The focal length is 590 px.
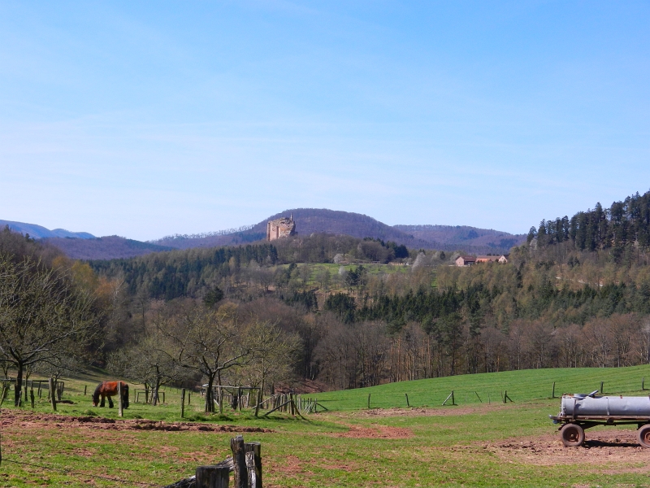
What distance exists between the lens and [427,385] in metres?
78.4

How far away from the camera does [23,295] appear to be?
112 feet

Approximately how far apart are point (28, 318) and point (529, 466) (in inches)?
1111

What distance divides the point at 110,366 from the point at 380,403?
1292 inches

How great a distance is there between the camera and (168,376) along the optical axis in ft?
166

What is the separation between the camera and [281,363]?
2432 inches

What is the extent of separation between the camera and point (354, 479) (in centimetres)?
1688

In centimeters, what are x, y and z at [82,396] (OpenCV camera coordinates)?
(-1933, 1214, 4725)

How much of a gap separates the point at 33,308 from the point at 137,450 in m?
21.2

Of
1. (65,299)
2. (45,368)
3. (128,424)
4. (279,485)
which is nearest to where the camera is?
(279,485)

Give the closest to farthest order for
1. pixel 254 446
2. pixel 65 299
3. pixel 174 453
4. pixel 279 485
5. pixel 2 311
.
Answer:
pixel 254 446, pixel 279 485, pixel 174 453, pixel 2 311, pixel 65 299

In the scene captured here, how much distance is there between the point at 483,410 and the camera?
4781cm

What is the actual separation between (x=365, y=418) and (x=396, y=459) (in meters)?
25.9

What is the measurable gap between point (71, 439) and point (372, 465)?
31.6 feet

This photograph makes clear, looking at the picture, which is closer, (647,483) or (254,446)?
(254,446)

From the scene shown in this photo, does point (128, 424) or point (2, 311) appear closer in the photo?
point (128, 424)

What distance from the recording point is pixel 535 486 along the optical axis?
16578mm

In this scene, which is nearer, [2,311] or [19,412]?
[19,412]

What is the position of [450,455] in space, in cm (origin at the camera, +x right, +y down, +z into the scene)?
(494, 829, 2331)

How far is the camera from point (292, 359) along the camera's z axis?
7456 cm

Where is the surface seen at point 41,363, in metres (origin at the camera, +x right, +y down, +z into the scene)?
(-22.02, 9.26, 46.09)

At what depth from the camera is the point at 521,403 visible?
49438 mm

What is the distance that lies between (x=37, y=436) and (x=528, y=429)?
23946 mm
